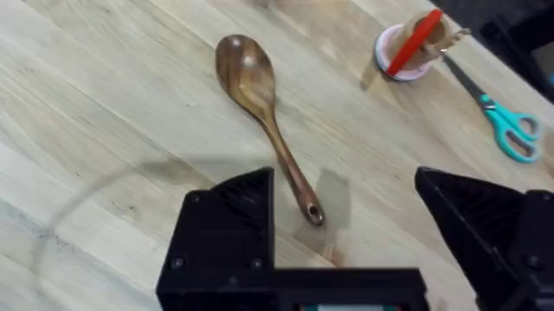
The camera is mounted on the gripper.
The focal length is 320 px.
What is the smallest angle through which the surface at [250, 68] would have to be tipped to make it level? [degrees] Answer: 13
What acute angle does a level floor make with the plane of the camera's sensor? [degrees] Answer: 15
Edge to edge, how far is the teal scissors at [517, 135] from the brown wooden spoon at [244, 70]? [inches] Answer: 10.6
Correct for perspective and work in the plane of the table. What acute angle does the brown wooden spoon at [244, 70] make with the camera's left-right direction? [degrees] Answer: 70
